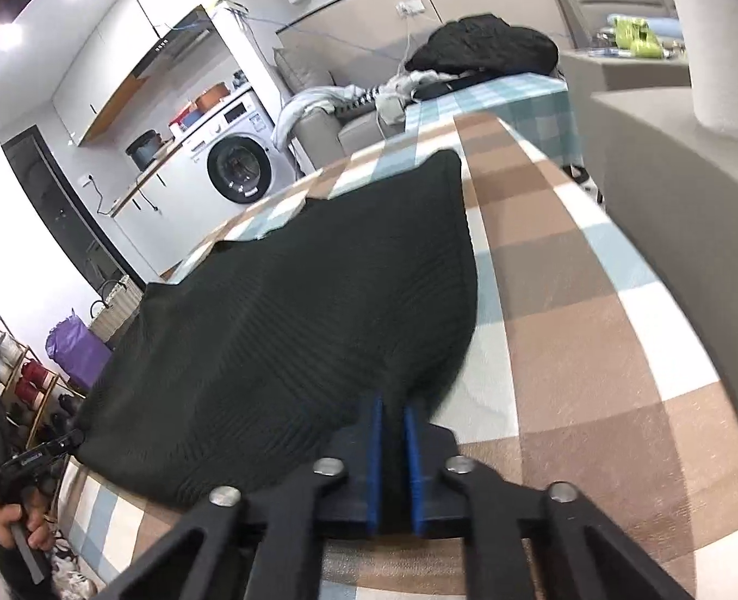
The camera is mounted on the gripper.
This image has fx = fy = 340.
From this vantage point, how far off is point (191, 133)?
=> 185.6 cm
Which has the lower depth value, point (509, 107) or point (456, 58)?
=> point (509, 107)
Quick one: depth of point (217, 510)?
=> 6.0 cm
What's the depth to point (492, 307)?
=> 18.6 cm
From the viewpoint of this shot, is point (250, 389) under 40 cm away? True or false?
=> true
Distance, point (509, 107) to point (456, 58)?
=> 83.6 cm
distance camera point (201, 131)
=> 182.9 cm
